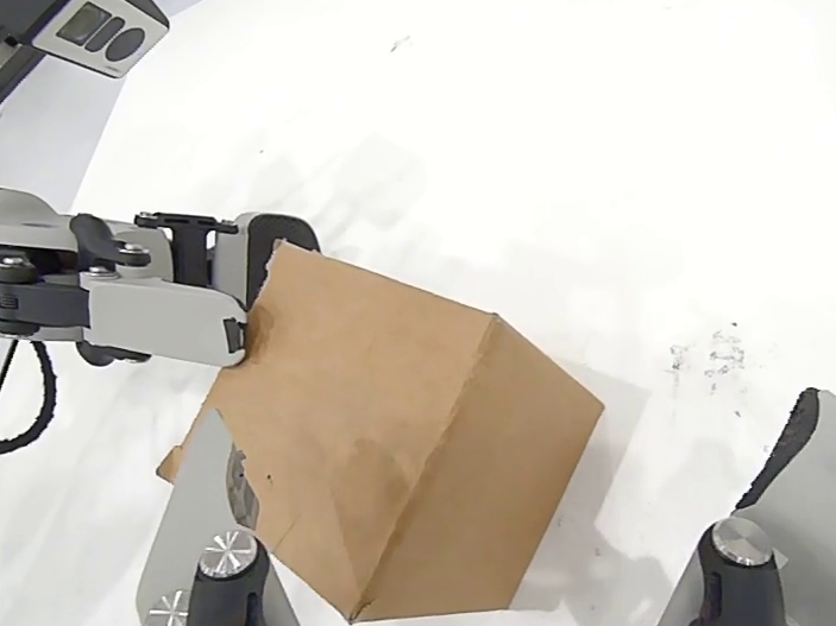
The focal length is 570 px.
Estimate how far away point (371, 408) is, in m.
0.135
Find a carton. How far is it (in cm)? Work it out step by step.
Location: (413, 447)
Endpoints: (310, 587), (457, 303)
Size in the image = sqrt((457 - 310)^2 + (587 - 303)^2) = 320 px
Physical size ≈ 7.4 cm
Depth = focal length * physical size / size in the image = 570 * 7.4 / 320 = 13.2 cm
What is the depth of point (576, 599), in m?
0.184
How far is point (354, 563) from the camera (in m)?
0.128
